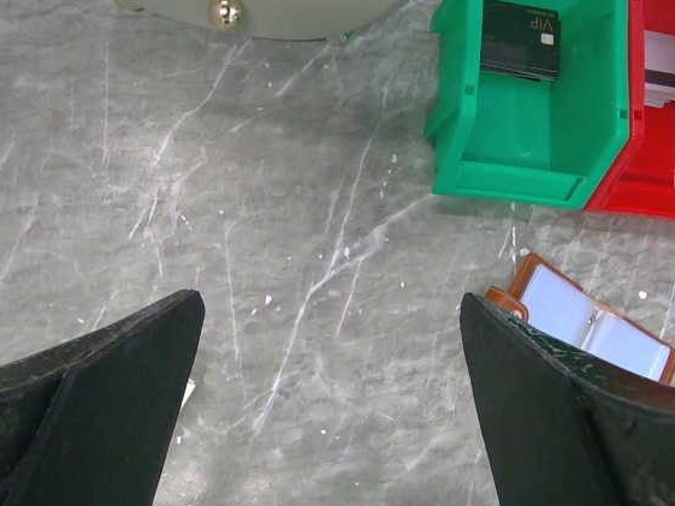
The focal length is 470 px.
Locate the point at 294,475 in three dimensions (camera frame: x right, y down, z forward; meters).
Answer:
(-0.030, 0.156, 0.332)

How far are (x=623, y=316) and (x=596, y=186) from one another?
0.116 m

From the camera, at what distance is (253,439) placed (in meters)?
0.331

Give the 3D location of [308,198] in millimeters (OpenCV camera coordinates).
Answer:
(-21, -41, 354)

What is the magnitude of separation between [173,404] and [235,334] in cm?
20.1

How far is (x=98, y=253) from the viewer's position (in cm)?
32.8

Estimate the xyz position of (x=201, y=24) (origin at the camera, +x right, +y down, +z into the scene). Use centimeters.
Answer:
(-9.5, -16.0, 32.6)

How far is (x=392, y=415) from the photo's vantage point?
0.346 meters

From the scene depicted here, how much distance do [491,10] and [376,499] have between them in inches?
15.19

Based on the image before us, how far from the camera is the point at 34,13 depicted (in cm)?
33.9

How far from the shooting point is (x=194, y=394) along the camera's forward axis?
1.075 feet

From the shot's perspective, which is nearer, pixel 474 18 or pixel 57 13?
pixel 474 18

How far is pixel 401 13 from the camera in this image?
0.382m

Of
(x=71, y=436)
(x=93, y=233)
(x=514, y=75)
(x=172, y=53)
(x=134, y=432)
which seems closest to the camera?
(x=71, y=436)

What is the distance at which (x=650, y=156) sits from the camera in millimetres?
395

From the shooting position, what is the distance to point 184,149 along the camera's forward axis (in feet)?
1.130

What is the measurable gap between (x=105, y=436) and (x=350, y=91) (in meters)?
0.321

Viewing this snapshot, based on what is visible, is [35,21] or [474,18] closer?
[474,18]

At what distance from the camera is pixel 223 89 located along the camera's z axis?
35.3 centimetres

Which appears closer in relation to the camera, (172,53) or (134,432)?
(134,432)

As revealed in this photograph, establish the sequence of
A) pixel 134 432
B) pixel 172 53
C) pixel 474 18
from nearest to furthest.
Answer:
pixel 134 432 < pixel 474 18 < pixel 172 53

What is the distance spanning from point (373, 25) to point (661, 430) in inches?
14.92

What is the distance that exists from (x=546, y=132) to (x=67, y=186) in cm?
37.0
